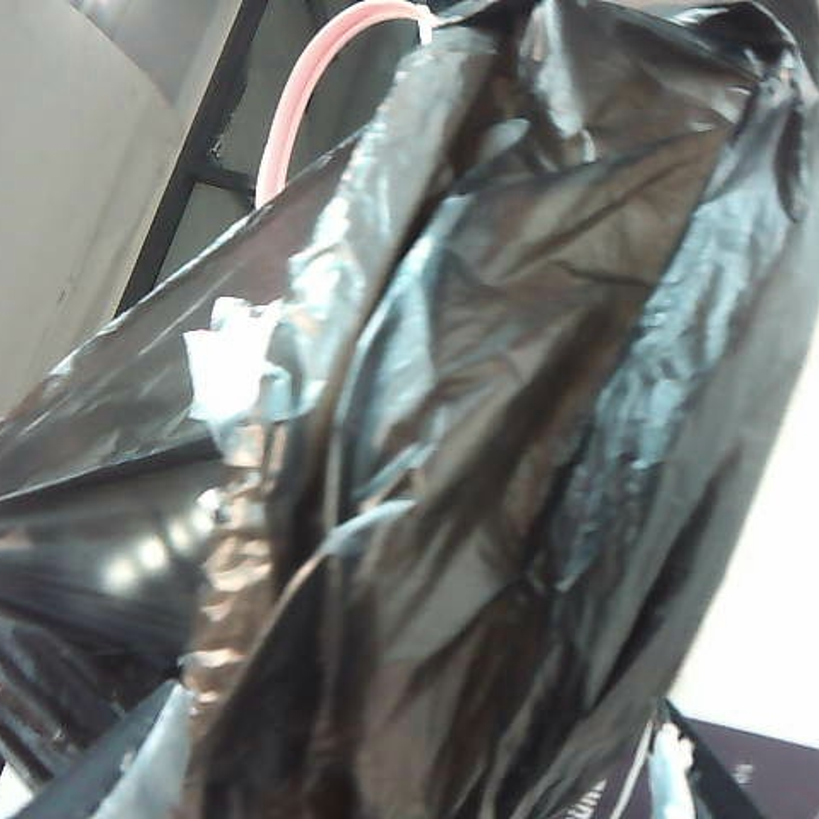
1. Determine the left-right offset of the bag @ (516, 427) from the fingertips.
Right by 0.012 m.
2. Would the hand remain short of the bag @ (516, 427) following a 0.09 m forward move along its axis?
(a) Yes
(b) No
(b) No
3. In the gripper's own coordinates, how far up or down is the bag @ (516, 427) from its approach axis?
Up by 0.015 m.
